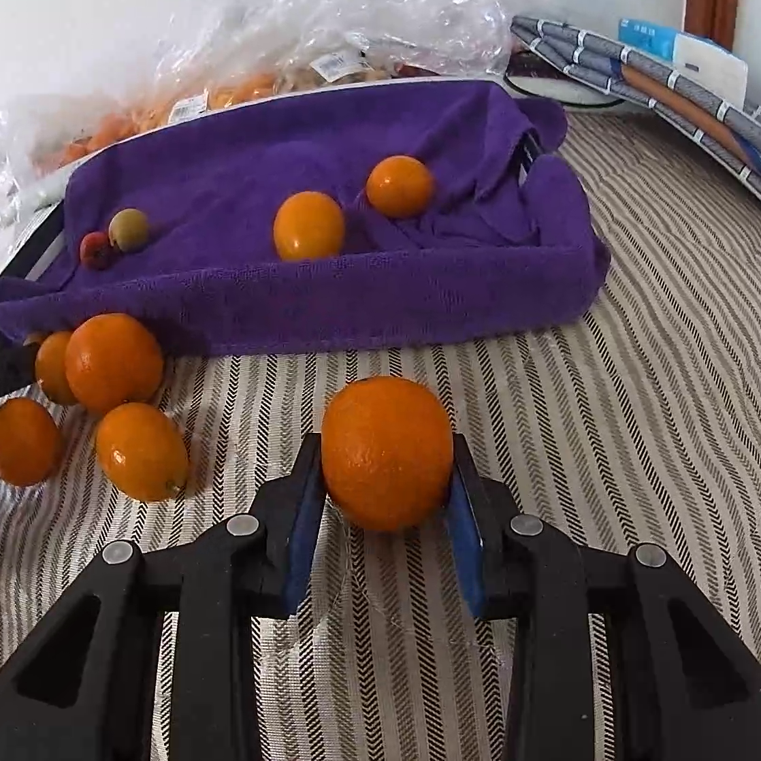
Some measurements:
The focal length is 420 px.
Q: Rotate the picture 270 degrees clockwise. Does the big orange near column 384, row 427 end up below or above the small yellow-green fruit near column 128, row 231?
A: above
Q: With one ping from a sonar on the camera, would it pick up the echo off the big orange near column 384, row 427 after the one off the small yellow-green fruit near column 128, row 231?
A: no
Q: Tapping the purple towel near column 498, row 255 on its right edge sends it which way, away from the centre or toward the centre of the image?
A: toward the centre
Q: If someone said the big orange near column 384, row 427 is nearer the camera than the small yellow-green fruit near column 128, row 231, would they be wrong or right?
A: right
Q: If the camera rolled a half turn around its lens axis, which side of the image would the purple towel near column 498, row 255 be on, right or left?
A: left
